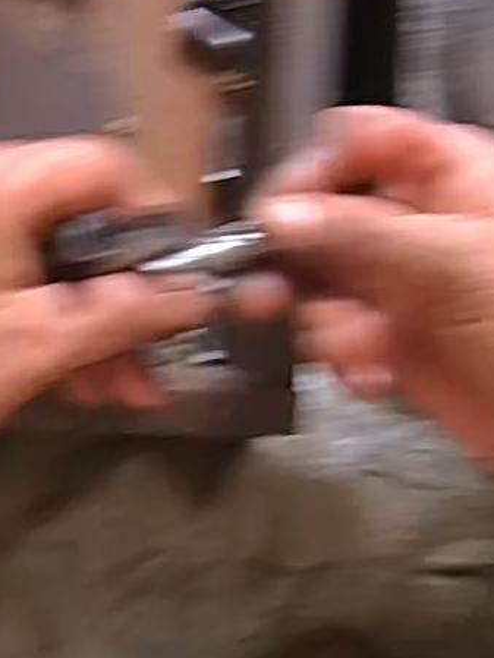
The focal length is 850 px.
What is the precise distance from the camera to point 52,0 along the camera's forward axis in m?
0.316

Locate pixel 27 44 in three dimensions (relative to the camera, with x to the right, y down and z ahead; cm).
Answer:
(-8.6, -11.2, 31.6)

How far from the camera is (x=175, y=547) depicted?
345mm

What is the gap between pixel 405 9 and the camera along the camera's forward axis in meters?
0.323

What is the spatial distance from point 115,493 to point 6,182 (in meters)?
0.169

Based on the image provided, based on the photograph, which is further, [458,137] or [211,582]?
[211,582]

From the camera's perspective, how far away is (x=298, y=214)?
244mm

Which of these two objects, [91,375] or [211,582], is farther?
[211,582]

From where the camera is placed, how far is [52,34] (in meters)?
0.318

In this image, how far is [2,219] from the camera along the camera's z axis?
0.662 feet

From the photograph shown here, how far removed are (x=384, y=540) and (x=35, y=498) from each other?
135mm

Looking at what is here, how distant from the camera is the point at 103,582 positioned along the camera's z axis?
34.3cm

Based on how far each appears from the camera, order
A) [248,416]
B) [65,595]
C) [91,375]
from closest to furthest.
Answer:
[91,375] → [248,416] → [65,595]

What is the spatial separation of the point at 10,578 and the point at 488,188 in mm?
222

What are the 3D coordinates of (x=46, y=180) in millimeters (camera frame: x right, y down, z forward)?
(-51, -37, 208)

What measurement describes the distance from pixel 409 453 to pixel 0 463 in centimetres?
16.0

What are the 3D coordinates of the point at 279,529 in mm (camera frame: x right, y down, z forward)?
(11, 75, 349)

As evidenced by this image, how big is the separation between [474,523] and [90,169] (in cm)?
22.4

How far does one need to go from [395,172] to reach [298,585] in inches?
6.88

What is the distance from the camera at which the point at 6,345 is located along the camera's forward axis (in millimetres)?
214

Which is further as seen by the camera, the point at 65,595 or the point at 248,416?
the point at 65,595

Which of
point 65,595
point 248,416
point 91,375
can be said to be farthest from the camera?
point 65,595

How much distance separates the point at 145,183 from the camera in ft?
0.760
